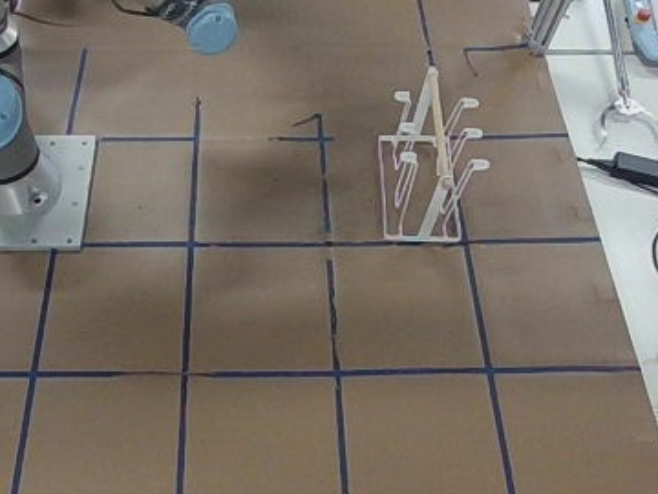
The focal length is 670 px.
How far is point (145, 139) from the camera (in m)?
1.30
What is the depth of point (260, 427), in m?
1.02
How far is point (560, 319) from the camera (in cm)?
110.0
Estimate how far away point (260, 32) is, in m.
1.44
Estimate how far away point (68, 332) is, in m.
1.10
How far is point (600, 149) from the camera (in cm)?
137.2
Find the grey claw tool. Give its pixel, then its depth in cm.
(624, 99), 141.8 cm
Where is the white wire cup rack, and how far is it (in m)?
(417, 202), 1.202 m
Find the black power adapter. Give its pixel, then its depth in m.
(647, 169), 1.327 m
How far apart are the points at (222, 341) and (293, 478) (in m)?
0.24
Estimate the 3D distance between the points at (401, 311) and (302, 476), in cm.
31.8
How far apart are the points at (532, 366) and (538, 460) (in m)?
0.15
